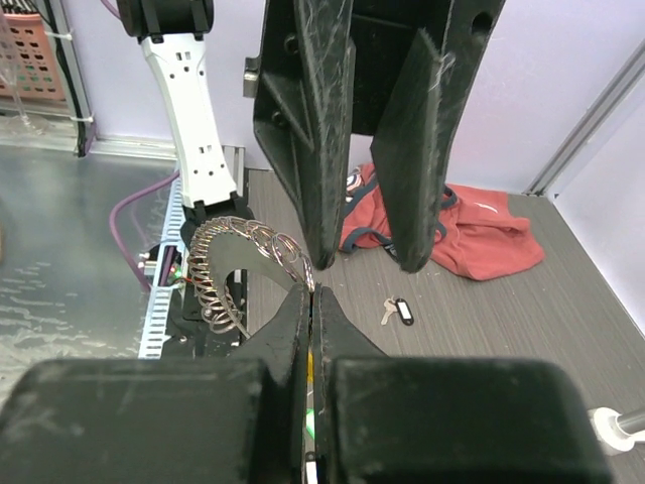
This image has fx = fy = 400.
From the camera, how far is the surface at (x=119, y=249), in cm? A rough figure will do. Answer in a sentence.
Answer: Relative to the camera, the surface at (x=119, y=249) sits at a depth of 60 cm.
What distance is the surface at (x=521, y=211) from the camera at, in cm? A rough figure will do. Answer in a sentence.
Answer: Looking through the camera, the surface at (x=521, y=211) is about 88 cm away.
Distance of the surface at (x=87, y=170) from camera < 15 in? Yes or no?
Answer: no
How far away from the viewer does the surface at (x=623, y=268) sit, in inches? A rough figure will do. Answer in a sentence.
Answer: Seen from the camera, the surface at (x=623, y=268) lies at a depth of 30 in.
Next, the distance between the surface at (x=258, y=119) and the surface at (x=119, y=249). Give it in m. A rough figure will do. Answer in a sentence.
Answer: The distance of the surface at (x=258, y=119) from the surface at (x=119, y=249) is about 0.52 m.
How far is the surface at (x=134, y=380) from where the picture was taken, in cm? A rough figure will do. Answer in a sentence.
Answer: Along the camera's viewing axis, the surface at (x=134, y=380) is 3 cm out.
